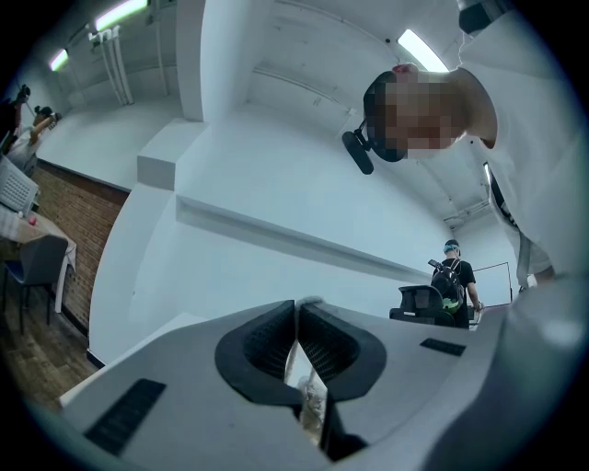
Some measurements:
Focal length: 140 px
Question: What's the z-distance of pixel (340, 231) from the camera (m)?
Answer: 1.257 meters

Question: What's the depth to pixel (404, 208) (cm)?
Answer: 188.2 centimeters

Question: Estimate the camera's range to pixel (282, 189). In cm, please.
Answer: 118.8 centimeters

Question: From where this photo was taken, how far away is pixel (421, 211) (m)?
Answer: 2.128 meters

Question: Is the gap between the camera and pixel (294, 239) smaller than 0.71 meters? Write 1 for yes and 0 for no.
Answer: 0

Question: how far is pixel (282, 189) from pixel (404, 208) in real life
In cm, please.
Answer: 201.7 centimeters

